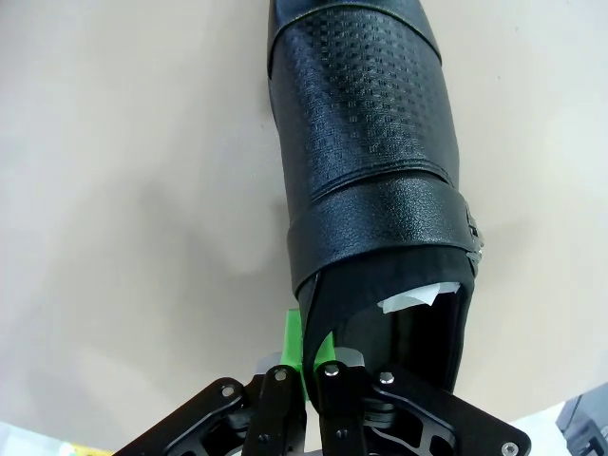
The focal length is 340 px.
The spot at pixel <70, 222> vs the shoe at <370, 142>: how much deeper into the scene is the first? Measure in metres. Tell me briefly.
0.07 m.
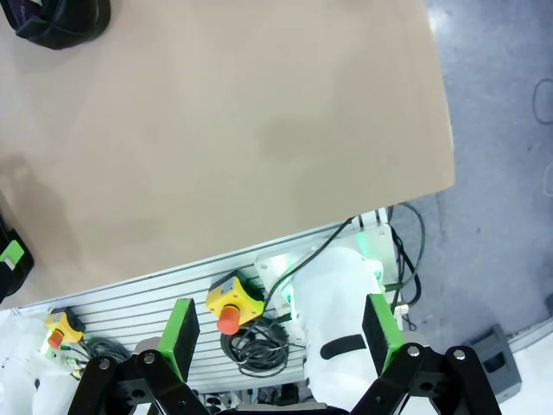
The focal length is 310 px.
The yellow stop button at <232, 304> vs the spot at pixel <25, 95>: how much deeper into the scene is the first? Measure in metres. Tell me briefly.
0.26 m.
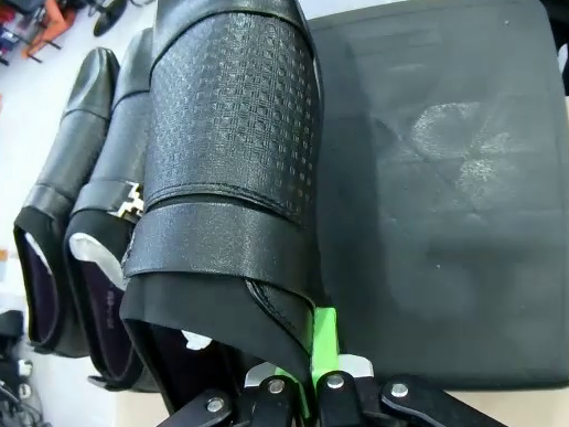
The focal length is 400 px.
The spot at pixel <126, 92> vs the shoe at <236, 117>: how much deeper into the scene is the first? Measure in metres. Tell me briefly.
0.16 m.
